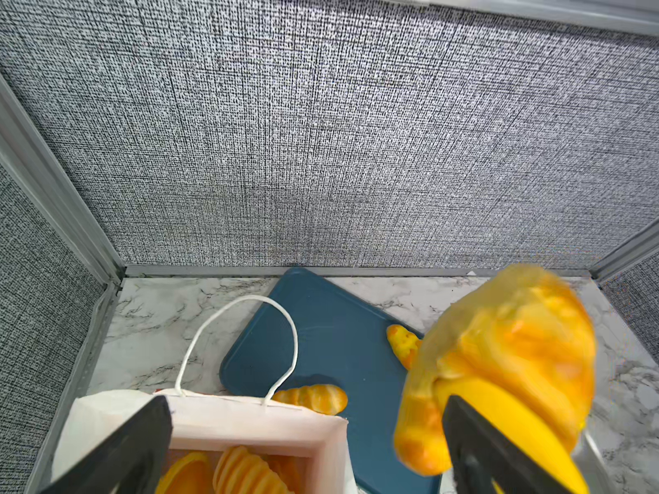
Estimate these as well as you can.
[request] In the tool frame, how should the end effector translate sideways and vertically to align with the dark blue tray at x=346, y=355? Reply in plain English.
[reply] To line the gripper up with the dark blue tray at x=346, y=355 in its own frame, it should move 8.6 cm to the right and 29.8 cm down.
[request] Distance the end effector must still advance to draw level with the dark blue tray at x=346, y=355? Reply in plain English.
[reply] The fingertips would draw level with the dark blue tray at x=346, y=355 after a forward move of 30.2 cm.
